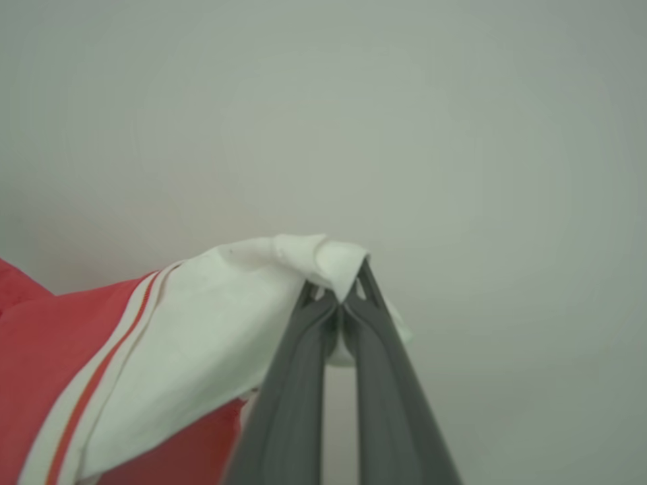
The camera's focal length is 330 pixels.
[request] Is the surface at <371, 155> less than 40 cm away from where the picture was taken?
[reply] yes
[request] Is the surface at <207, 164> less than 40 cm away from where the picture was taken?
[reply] yes
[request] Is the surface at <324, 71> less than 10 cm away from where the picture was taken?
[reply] no
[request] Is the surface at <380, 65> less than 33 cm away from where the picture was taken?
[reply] yes
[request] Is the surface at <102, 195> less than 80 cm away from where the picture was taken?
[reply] yes
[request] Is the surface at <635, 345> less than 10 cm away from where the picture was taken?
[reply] no
